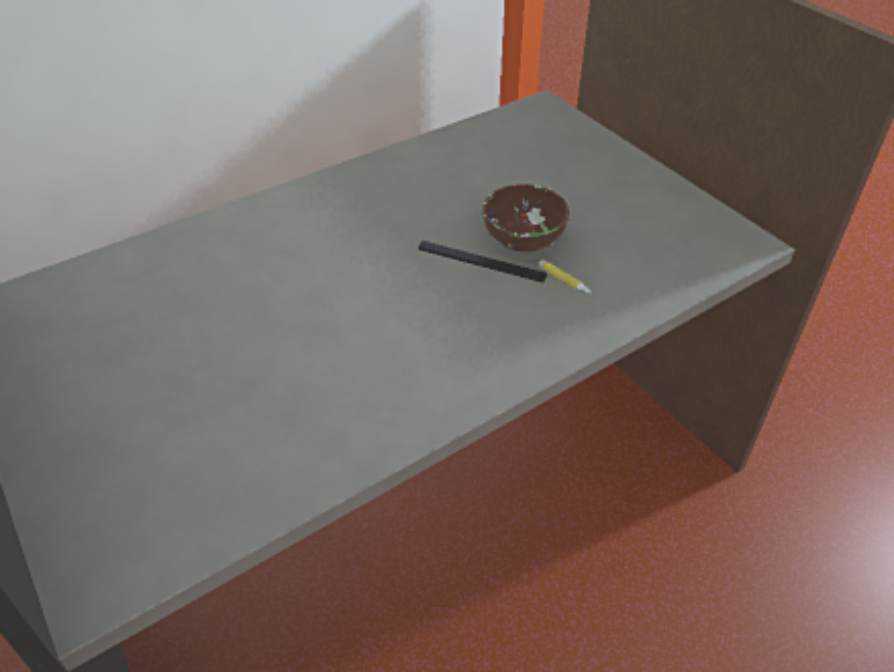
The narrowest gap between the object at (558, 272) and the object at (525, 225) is 2 cm.
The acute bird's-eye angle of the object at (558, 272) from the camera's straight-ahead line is 45 deg.
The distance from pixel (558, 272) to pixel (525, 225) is 12 cm.
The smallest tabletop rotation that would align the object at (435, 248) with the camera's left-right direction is 22 deg.
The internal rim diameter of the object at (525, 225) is 12 cm.
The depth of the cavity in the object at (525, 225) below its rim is 5 cm.
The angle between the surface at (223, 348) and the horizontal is 0 deg.
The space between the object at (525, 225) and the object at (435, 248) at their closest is 2 cm.
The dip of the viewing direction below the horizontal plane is 46 deg.
